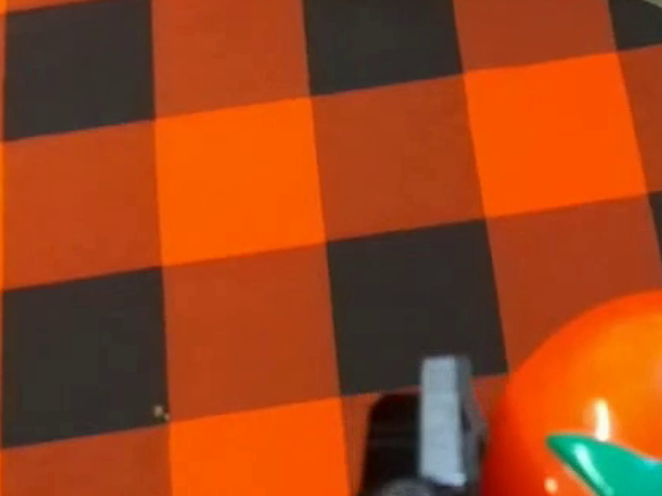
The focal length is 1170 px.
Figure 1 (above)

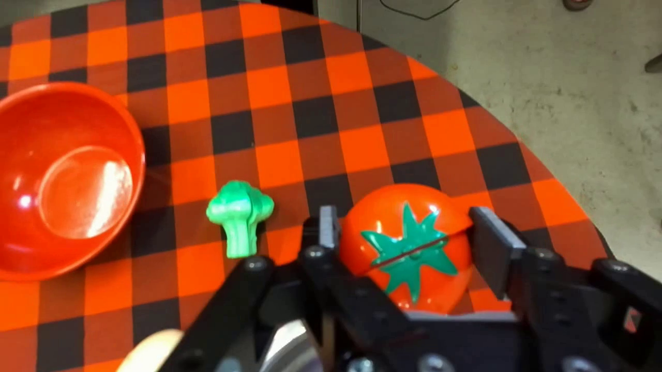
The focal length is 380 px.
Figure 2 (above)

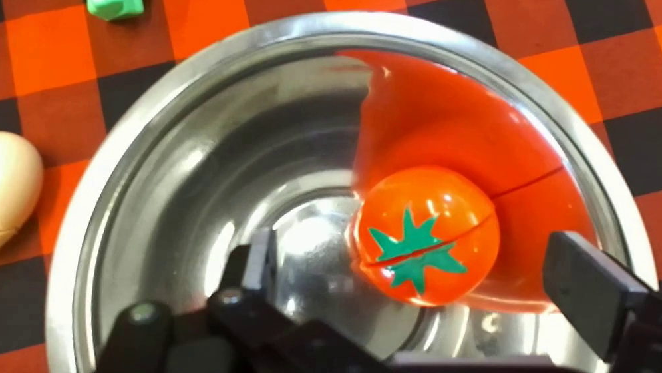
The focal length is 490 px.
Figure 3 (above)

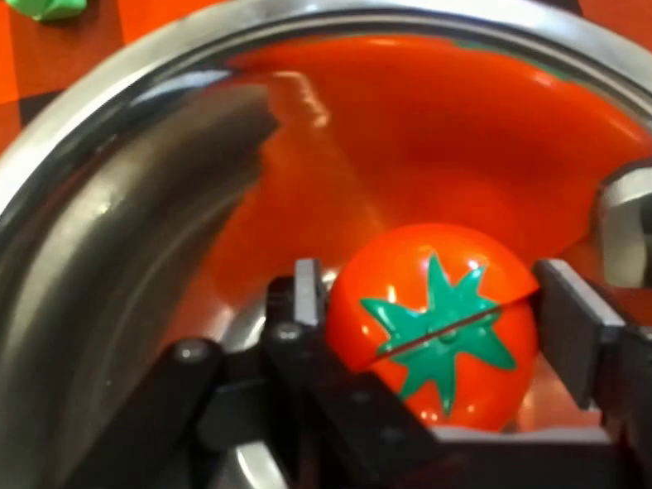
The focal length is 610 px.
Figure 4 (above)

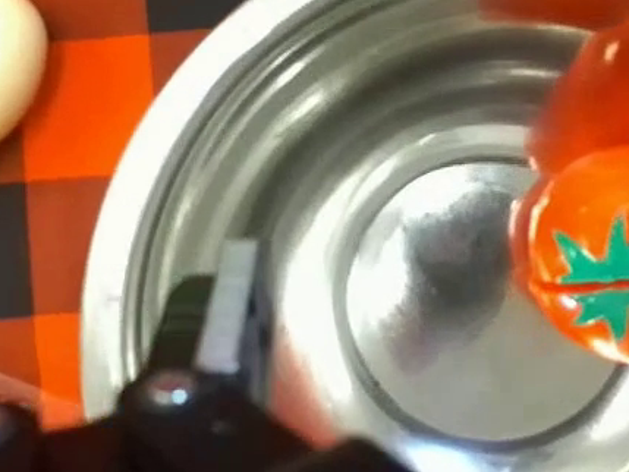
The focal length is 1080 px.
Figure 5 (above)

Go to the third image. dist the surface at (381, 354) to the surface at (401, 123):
10.6 cm
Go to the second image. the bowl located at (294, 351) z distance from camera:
25.1 cm
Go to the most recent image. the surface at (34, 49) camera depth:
30.2 cm
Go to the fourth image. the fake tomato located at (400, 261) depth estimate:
15.3 cm
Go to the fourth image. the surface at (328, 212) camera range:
17.1 cm
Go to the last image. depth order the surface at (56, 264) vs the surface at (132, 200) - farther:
the surface at (56, 264)
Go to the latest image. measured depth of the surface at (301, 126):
27.5 cm
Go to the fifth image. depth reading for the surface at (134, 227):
24.9 cm
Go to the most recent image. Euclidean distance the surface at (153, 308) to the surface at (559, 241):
10.5 cm
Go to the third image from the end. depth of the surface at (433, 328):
22.7 cm
